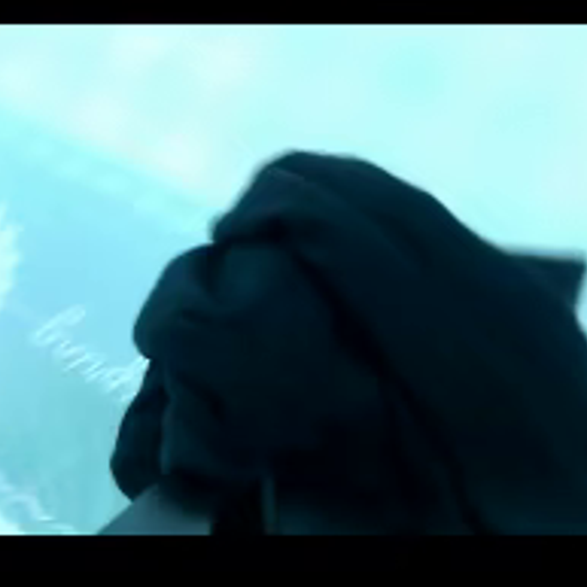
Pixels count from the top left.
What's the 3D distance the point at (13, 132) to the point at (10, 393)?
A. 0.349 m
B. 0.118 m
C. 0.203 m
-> C
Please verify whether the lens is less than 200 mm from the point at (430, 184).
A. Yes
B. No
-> B
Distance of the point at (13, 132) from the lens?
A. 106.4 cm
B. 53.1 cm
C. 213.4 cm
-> B
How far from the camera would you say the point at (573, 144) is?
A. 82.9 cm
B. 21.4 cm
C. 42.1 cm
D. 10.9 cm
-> C
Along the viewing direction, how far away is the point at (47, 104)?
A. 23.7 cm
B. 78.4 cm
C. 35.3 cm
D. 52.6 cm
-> D
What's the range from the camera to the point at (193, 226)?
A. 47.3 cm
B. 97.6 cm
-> A
